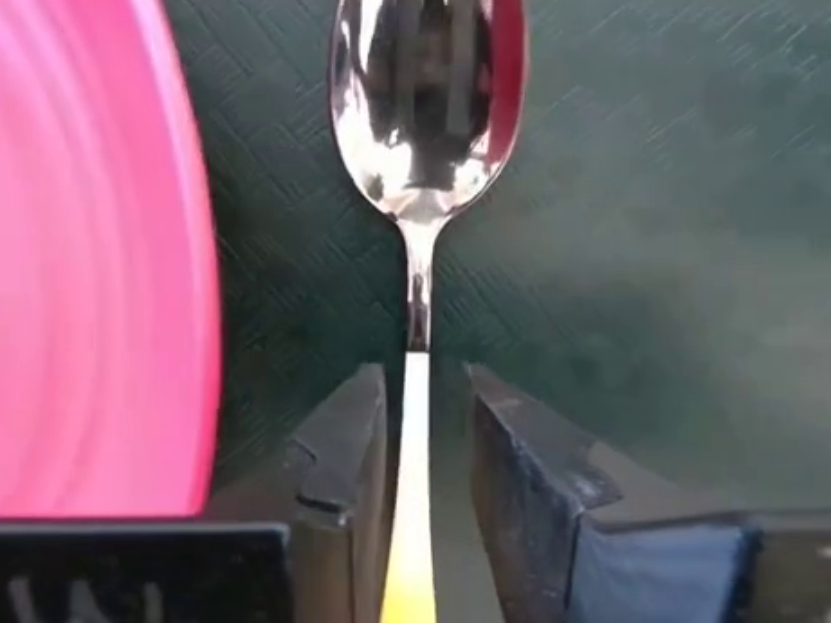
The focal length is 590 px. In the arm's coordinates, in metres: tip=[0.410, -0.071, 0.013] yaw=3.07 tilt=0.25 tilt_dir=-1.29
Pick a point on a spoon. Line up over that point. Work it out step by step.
Spoon: at (419, 85)
Where the gripper would land: (436, 384)
Error right in the picture: about -0.004 m
Error up in the picture: about 0.056 m
Picture right, in the arm's axes = (cos(yaw), sin(yaw)) = (cos(3.07), sin(3.07)) = (-0.997, 0.072)
Picture up, in the arm's axes = (-sin(yaw), cos(yaw)) = (-0.072, -0.997)
Move = error right * picture right + error up * picture up = -0.004 * (-0.997, 0.072) + 0.056 * (-0.072, -0.997) = (0.000, -0.056) m
New position = tip + move = (0.410, -0.071) + (0.000, -0.056) = (0.410, -0.127) m
Distance to move = sqrt(0.000^2 + (-0.056)^2) = 0.056 m
Lined up already (within 0.02 m)? 0.056 >= 0.02, so no
